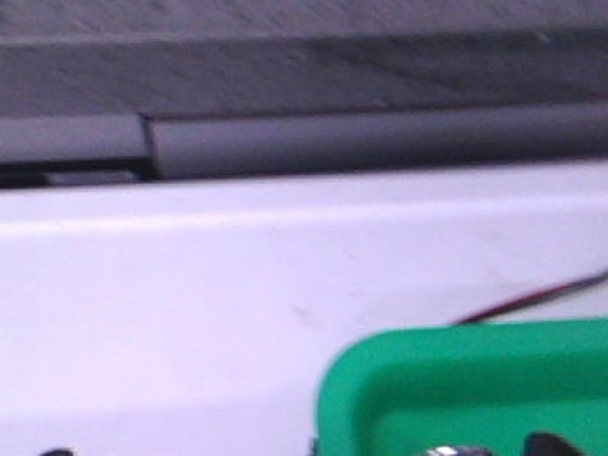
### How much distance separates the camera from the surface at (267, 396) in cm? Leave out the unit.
33.7

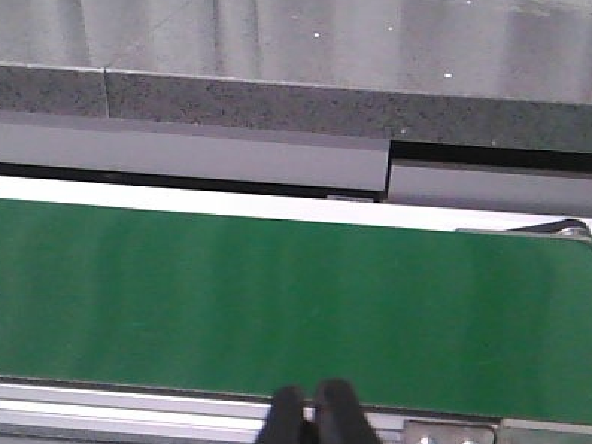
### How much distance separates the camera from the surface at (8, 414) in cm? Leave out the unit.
28.7

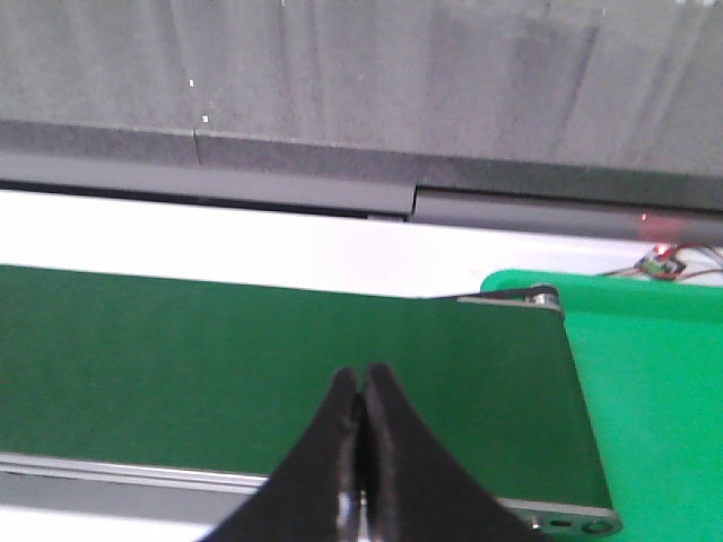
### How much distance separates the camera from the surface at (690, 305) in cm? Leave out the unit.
50.0

